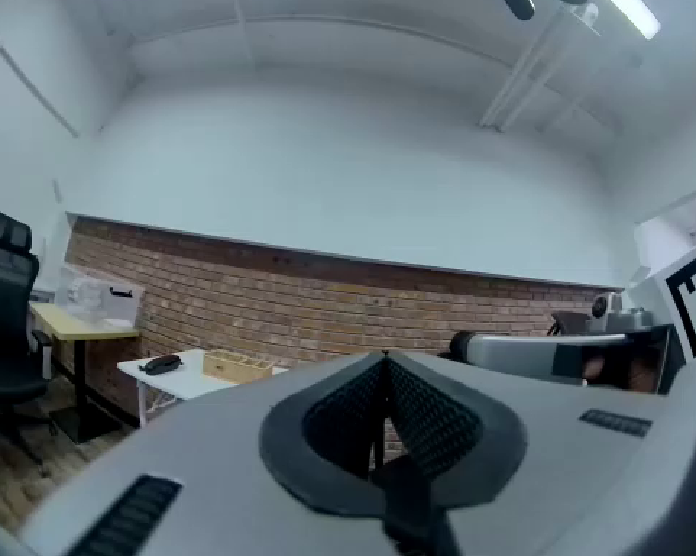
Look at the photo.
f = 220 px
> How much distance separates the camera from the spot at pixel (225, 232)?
1.23 meters
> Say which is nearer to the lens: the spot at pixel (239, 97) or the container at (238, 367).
The container at (238, 367)
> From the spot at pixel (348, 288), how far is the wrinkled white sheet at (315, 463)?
Wrinkled white sheet not found
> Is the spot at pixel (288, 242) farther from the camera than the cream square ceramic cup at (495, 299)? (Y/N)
Not found
